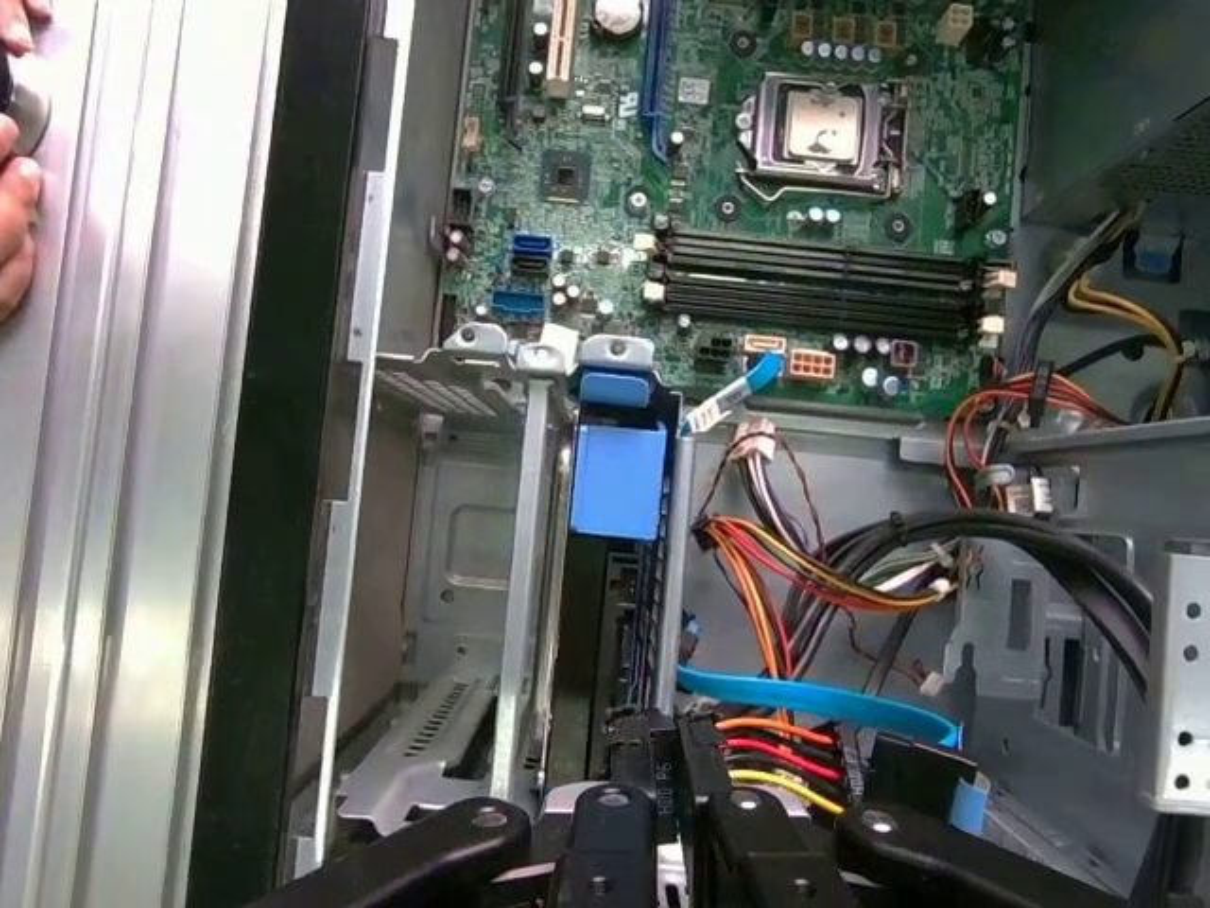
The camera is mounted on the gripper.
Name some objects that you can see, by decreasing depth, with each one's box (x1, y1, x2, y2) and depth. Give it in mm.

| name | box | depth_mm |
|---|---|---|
| green motherboard | [442, 0, 1028, 416] | 330 |
| black RAM slot | [652, 231, 985, 340] | 327 |
| black RAM slot | [497, 0, 527, 148] | 326 |
| multicolored wire bundle | [943, 373, 1123, 507] | 290 |
| multicolored wire bundle | [701, 516, 943, 611] | 270 |
| multicolored wire bundle | [717, 717, 849, 815] | 173 |

